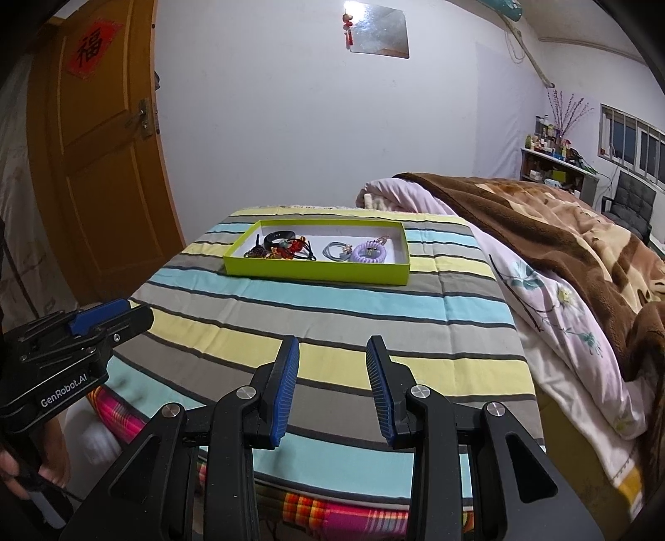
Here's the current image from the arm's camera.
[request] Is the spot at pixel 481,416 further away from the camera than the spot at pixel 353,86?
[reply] no
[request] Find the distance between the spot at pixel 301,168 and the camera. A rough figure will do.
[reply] 1347 mm
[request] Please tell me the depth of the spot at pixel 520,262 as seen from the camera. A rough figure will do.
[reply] 438 mm
